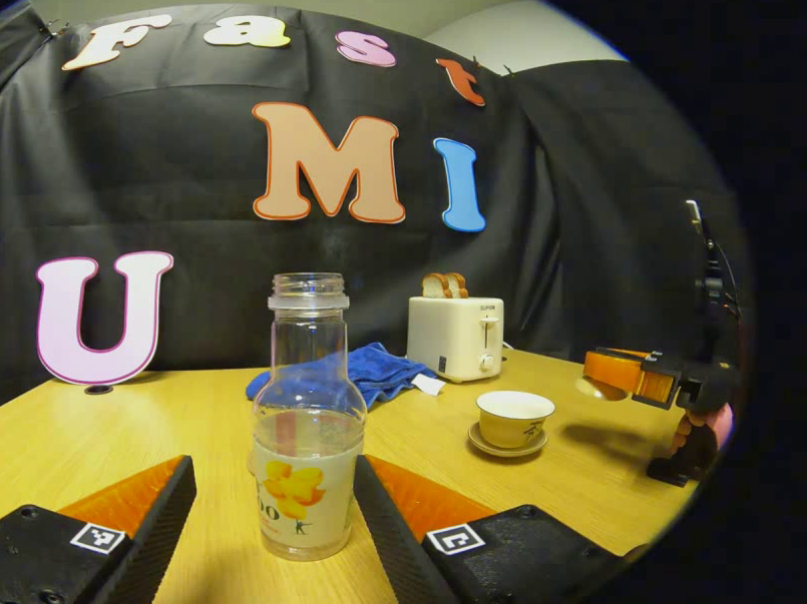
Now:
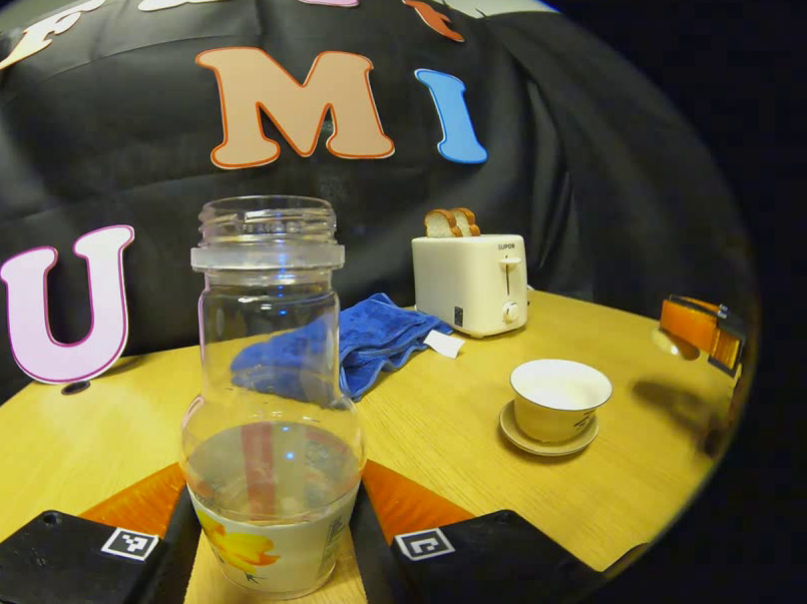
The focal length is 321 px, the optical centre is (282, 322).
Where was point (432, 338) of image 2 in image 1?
[418, 379]
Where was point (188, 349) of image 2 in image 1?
[204, 371]
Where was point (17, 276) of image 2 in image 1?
[54, 280]
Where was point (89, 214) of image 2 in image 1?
[134, 237]
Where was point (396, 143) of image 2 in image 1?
[407, 210]
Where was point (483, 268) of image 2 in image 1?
[466, 325]
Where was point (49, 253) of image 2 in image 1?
[90, 265]
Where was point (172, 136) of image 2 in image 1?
[221, 179]
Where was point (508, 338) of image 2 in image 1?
[483, 384]
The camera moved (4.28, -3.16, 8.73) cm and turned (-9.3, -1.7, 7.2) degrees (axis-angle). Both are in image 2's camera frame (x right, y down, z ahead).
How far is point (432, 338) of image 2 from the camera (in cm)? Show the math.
Match in image 1: (418, 379)
Lens distortion: too large to triangulate
Depth: about 44.9 cm
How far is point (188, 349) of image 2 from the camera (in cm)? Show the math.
Match in image 1: (204, 371)
Lens distortion: too large to triangulate
Depth: about 64.2 cm
